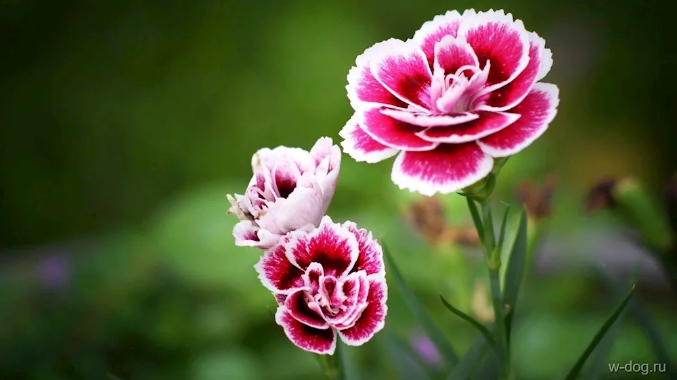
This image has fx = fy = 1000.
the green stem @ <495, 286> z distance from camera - 192 mm
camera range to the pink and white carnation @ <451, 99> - 180 mm
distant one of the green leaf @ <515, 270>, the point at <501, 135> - The green leaf @ <515, 270>
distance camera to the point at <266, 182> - 190 mm
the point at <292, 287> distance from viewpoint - 186 mm
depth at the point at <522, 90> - 180 mm
